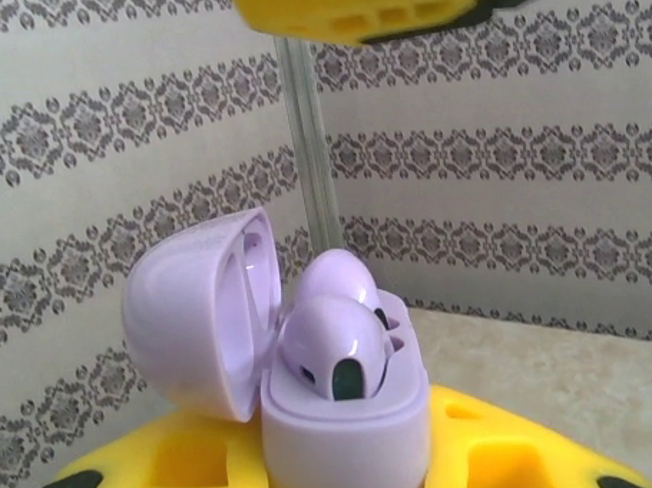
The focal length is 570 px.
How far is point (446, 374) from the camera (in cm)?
64.4
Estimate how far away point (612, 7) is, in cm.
60.4
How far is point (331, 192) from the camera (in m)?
0.890
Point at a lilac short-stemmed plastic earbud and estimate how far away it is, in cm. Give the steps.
Location: (333, 344)
Endpoints: (286, 322), (383, 371)
Size in pixels = √((383 − 286)² + (371 − 322)²) = 109 px
Actual size ≈ 1.3 cm
Distance from the camera = focal length × actual size / size in pixels = 570 × 1.3 / 109 = 6.8 cm
